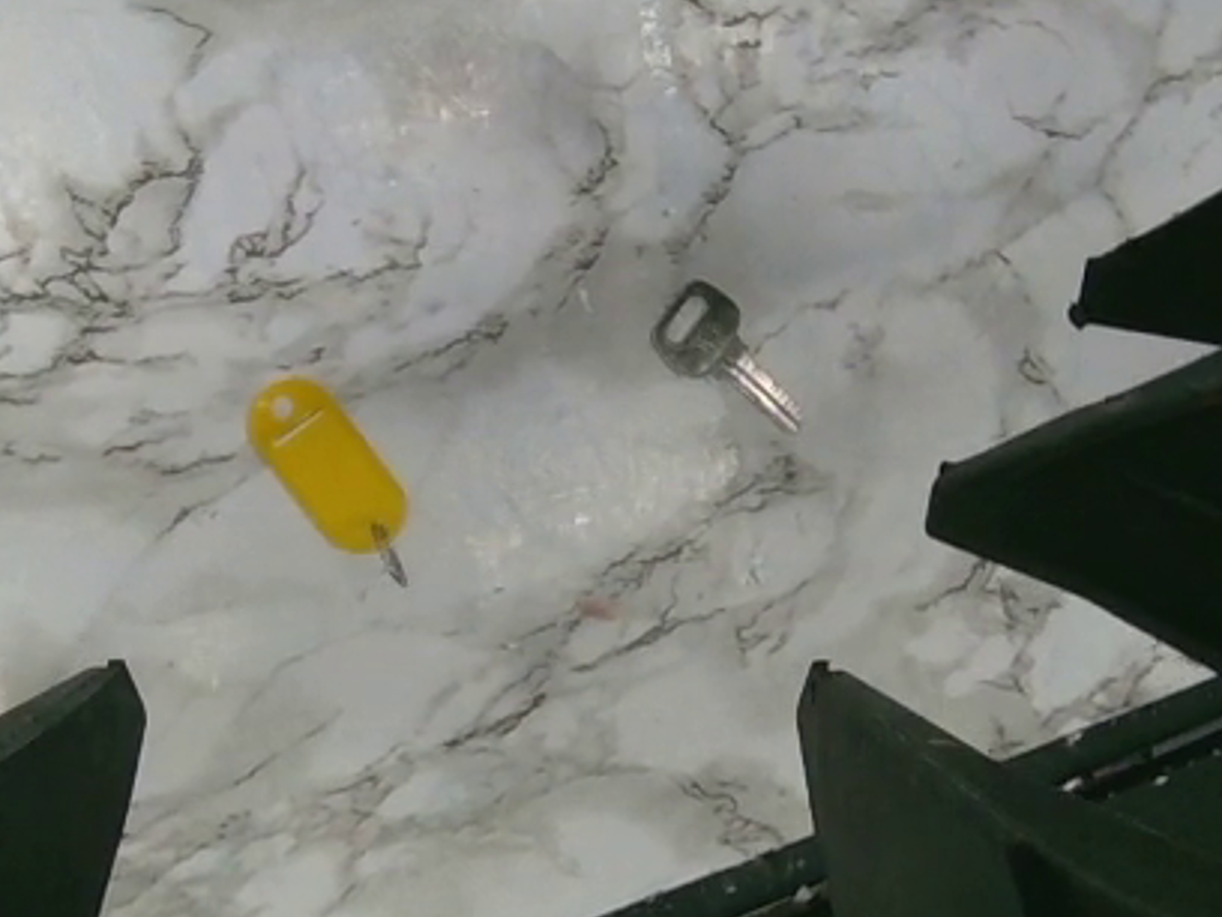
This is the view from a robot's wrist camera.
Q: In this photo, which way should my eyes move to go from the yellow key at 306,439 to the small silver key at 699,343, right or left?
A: right
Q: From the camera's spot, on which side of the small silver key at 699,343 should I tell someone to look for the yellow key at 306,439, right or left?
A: left
